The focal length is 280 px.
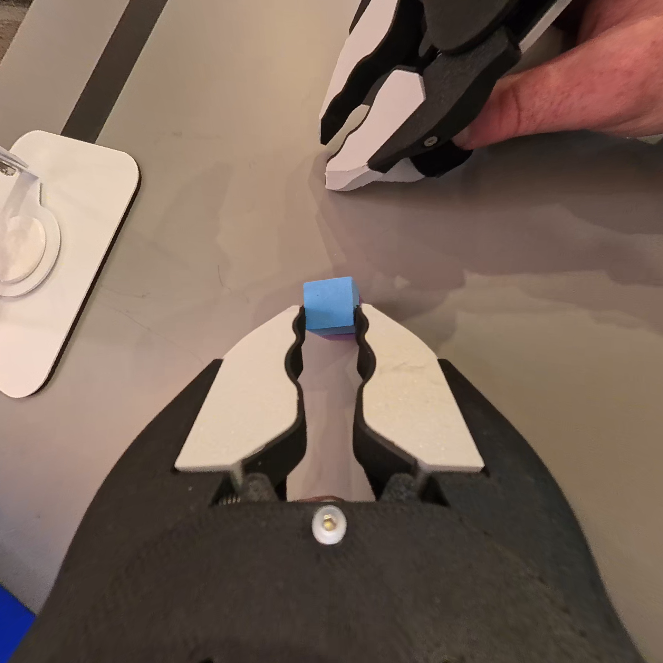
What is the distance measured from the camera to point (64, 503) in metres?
0.209

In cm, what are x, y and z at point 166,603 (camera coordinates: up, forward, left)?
(-4.0, 4.1, 2.4)

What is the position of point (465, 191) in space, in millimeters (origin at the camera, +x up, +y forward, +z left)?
(92, 184, -88)

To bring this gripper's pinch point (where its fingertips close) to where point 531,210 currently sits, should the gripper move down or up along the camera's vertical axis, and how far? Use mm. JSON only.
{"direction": "up", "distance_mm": 65}

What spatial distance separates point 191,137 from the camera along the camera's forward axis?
0.777 feet

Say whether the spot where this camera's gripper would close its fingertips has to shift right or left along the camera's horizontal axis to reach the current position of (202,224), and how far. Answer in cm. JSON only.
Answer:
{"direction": "left", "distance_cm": 10.3}

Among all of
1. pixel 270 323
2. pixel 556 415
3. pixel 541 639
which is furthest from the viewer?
pixel 556 415

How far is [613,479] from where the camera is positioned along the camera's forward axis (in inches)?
5.74

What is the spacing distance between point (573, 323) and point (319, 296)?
0.484 feet

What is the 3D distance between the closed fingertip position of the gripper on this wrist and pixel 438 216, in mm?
106

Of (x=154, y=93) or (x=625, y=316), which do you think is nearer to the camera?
(x=625, y=316)

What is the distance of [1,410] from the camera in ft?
0.766

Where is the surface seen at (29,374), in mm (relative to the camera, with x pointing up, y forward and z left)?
(-35, 228, 248)

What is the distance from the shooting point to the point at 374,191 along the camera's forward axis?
19.7 cm

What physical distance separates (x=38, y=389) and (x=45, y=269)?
10.1 centimetres

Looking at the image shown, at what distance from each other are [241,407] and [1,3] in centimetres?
309.5

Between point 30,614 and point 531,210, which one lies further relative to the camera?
point 30,614

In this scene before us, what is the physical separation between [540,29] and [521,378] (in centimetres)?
15.2

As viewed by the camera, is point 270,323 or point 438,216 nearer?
point 270,323

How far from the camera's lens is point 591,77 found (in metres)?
0.111

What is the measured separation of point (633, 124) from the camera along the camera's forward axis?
0.403 ft

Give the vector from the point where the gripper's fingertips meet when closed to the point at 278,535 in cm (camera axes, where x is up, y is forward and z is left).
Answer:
(-4.5, -9.5, 0.9)

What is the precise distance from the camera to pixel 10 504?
0.218 meters

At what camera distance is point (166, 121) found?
245mm

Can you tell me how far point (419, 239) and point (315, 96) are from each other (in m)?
0.146

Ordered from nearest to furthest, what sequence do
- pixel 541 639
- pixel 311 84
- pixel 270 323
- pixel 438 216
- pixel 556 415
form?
1. pixel 541 639
2. pixel 270 323
3. pixel 556 415
4. pixel 438 216
5. pixel 311 84

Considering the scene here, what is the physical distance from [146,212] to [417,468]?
27.9 cm
